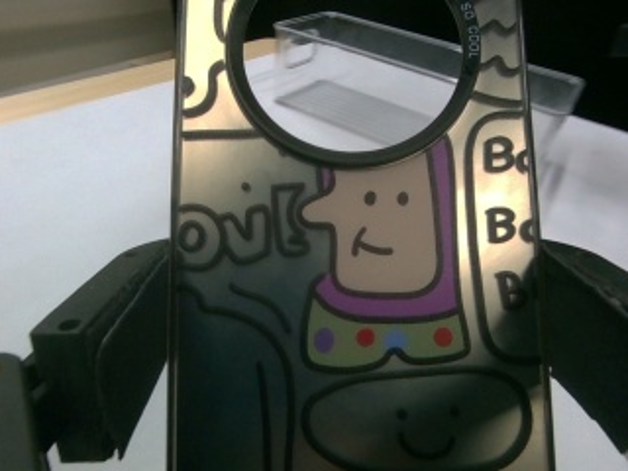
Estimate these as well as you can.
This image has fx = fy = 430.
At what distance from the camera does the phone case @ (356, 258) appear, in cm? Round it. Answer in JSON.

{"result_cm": 8}

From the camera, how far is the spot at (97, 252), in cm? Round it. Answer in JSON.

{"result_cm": 24}

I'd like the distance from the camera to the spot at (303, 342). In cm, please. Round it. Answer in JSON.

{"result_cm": 8}

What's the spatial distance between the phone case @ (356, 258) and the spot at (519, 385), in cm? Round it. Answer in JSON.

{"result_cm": 4}

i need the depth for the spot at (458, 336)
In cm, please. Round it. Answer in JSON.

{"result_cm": 8}

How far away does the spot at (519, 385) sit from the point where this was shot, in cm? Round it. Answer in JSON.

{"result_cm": 8}

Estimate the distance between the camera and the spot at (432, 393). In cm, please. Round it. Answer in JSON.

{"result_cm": 8}

